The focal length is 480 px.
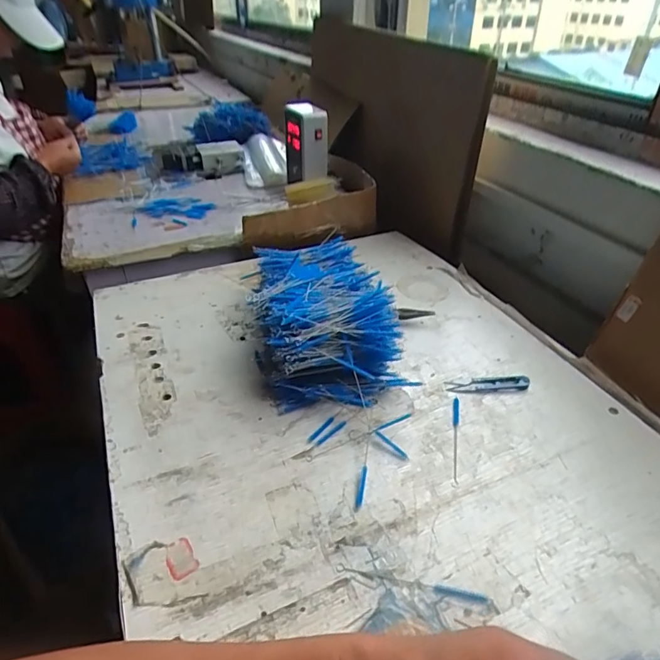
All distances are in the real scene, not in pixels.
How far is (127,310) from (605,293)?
0.743m

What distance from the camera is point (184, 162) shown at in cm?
127.8

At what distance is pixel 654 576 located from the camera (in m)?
0.423

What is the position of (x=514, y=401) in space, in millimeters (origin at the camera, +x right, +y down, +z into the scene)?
(228, 89, 596)

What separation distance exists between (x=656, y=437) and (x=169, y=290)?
0.731 meters

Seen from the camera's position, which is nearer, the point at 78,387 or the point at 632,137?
the point at 632,137

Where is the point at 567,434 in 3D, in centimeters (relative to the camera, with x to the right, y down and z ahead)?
(27.2, 12.0, 55.4)

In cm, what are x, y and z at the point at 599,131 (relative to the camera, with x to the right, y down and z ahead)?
(42.2, -31.1, 75.7)

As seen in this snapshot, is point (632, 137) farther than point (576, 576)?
Yes

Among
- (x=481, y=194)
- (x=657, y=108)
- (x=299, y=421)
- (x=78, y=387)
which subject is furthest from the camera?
(x=78, y=387)

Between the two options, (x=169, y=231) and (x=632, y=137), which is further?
(x=169, y=231)

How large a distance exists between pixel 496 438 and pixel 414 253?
483mm

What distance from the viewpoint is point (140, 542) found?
1.463 feet

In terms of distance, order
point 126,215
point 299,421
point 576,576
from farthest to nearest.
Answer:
point 126,215 → point 299,421 → point 576,576

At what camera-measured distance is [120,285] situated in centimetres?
84.6

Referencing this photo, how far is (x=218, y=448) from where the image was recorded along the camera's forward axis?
53.4cm

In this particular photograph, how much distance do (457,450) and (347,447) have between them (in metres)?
0.121

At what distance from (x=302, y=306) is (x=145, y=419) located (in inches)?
9.01

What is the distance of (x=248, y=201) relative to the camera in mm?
1072

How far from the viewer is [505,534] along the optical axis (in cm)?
45.2

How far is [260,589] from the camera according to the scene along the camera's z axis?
41.0 cm

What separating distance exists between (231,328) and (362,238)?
428mm

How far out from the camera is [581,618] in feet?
1.289
